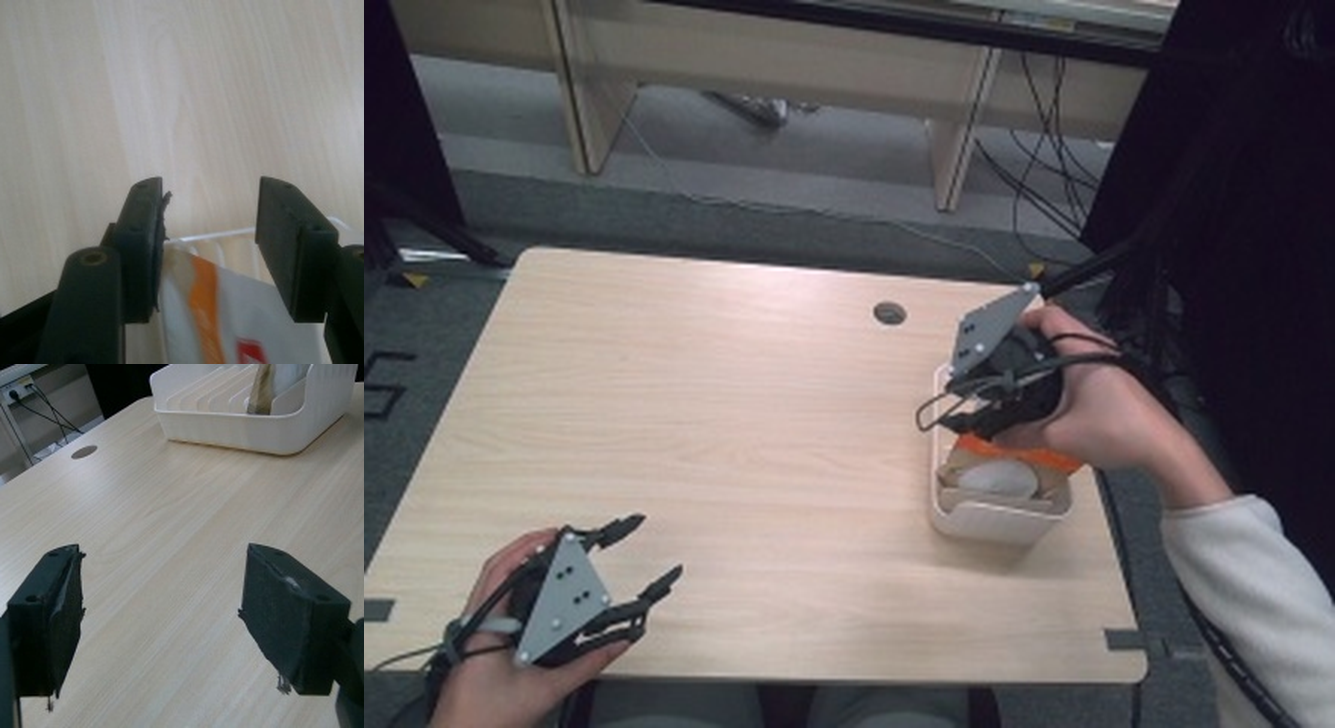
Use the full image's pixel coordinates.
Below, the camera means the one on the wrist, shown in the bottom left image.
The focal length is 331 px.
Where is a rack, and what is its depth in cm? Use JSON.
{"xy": [241, 417], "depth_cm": 36.9}
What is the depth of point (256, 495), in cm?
33.2
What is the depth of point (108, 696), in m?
0.212
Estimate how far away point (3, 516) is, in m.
0.469
